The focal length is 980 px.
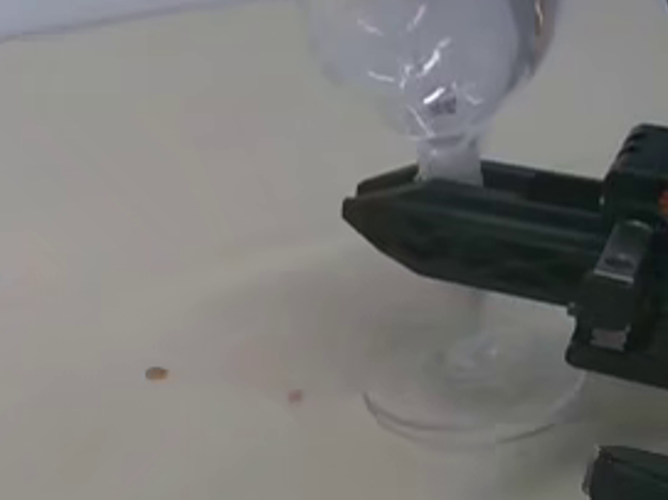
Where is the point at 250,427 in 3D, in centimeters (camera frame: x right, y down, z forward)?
(-2.6, 5.5, 30.1)

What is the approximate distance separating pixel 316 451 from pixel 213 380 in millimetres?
50

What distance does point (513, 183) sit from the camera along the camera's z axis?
0.284m

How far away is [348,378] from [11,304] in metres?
0.138

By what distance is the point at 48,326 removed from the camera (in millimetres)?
353

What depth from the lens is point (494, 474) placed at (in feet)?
0.925

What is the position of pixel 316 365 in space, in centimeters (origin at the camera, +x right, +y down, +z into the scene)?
(-0.6, 3.9, 33.1)

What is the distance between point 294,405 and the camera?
1.020 ft

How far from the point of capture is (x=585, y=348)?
0.258 meters

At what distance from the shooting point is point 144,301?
1.213 feet

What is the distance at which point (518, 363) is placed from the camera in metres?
0.326

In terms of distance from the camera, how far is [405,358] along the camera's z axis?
333 millimetres

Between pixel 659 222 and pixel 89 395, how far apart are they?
0.178 m

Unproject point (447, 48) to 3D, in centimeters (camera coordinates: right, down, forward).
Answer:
(2.7, -4.9, 25.7)

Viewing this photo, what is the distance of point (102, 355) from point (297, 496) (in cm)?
10.0

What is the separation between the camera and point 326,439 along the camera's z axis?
0.296 m

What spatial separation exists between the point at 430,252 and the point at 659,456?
0.186 metres
